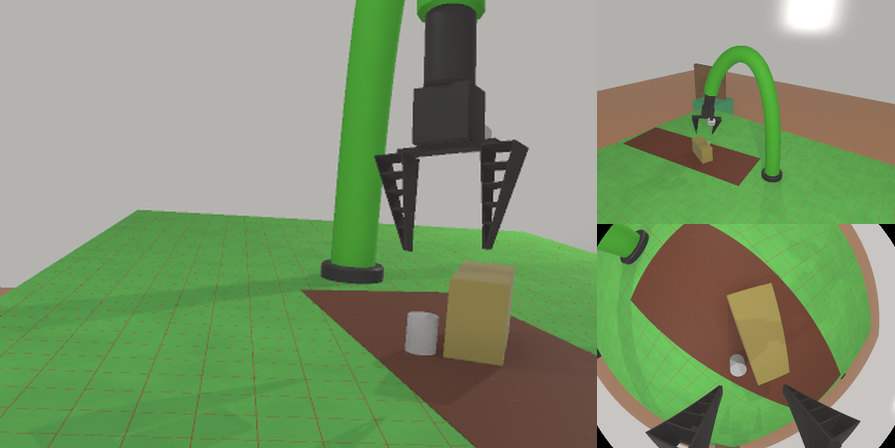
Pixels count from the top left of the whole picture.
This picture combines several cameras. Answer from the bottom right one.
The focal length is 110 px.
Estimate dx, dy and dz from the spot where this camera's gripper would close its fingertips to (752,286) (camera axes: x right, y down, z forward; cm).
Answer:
(0.3, -15.1, 5.6)

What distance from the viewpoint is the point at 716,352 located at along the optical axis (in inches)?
7.77

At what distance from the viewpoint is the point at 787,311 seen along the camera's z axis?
19.7 cm

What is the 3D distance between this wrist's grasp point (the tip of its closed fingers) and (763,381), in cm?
3.1

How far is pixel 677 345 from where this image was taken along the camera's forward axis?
0.181 metres

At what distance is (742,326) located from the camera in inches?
4.60

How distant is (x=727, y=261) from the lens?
0.505 feet

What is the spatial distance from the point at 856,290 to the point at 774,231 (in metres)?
0.347

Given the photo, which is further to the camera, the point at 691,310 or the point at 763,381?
the point at 691,310

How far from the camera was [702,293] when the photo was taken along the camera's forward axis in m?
0.164

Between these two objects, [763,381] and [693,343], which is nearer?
[763,381]

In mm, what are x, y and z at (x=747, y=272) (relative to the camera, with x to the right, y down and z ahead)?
(4, -109, 165)

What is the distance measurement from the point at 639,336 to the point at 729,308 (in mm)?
218

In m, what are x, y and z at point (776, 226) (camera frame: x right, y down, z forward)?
(0.065, -0.233, 0.139)

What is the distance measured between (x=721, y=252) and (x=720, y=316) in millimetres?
116

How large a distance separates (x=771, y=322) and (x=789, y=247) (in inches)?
7.13

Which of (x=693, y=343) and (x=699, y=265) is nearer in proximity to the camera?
(x=699, y=265)

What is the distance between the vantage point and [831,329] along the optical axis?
232 mm

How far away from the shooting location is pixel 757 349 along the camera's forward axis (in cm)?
12.7

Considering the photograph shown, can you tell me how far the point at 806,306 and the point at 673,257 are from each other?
28.5 centimetres

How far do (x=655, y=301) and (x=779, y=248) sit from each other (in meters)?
0.261

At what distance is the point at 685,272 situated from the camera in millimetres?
146

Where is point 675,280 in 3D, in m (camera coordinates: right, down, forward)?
(-0.126, -0.099, 0.146)
